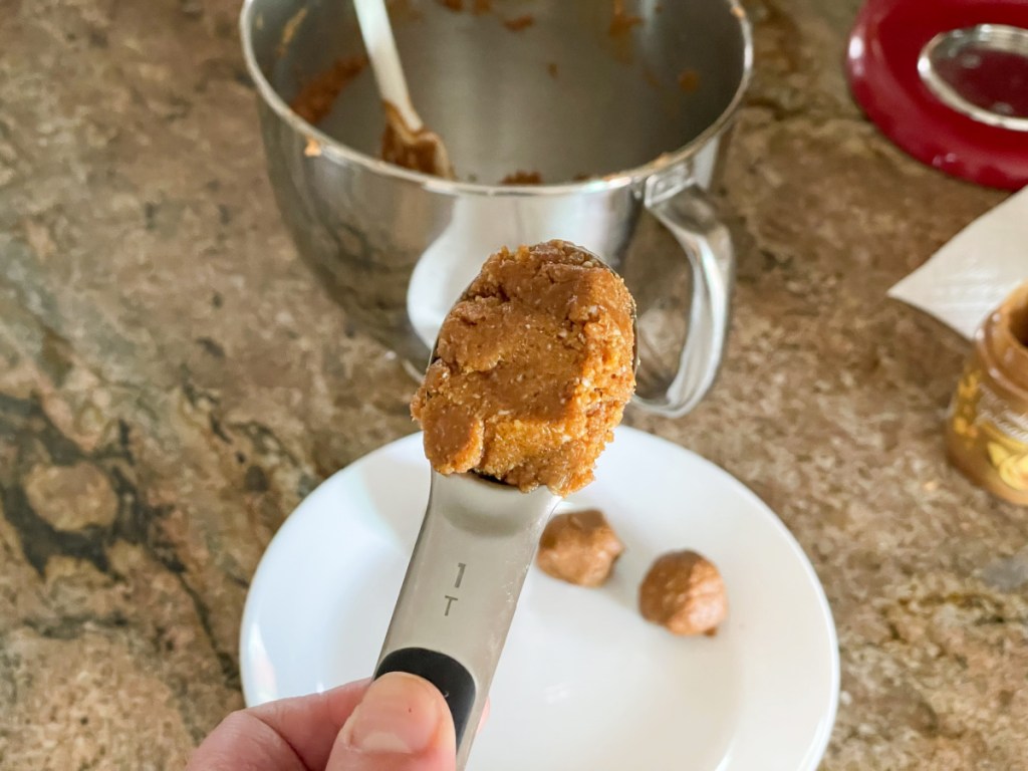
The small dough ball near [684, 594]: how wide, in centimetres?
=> 2.9cm
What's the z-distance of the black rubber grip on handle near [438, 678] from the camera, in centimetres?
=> 33.6cm
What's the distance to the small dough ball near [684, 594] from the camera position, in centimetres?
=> 46.4cm
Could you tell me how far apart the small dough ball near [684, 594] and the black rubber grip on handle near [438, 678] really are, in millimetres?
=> 148mm
